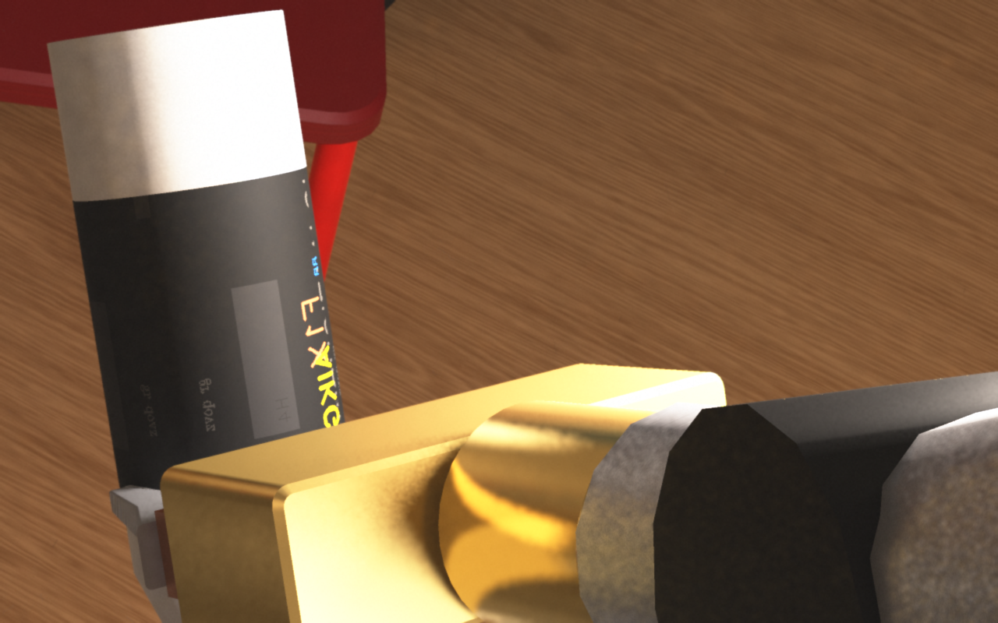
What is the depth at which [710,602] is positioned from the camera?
0.40 m

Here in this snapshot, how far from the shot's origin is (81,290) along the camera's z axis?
2.09 m

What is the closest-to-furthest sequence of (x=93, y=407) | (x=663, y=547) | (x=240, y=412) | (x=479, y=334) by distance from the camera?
(x=663, y=547) < (x=240, y=412) < (x=93, y=407) < (x=479, y=334)

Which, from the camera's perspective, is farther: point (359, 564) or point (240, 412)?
point (240, 412)

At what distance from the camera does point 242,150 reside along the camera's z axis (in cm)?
57.6

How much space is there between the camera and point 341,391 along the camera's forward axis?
207.0cm

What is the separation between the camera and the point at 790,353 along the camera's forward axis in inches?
87.87

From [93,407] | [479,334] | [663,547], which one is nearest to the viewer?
[663,547]

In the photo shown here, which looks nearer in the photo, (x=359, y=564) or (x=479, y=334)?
(x=359, y=564)

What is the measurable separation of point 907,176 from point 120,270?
196.0cm

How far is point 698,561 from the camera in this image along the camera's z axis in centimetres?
40.4

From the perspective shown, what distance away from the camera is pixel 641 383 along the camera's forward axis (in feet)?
1.75

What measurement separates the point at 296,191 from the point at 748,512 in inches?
9.18

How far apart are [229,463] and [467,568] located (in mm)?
60

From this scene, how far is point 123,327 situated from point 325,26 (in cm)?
112.1

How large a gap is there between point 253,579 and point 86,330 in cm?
160.2

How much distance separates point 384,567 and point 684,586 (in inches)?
3.65

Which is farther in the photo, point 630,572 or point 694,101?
point 694,101

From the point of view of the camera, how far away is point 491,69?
2436 millimetres

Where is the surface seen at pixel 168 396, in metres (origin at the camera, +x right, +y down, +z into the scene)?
(-0.082, 0.021, 0.579)

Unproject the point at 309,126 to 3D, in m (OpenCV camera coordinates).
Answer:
(-0.131, -0.128, 1.618)

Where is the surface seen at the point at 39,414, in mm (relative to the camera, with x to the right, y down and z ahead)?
(-387, 87, 1975)

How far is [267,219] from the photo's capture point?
58.1 cm
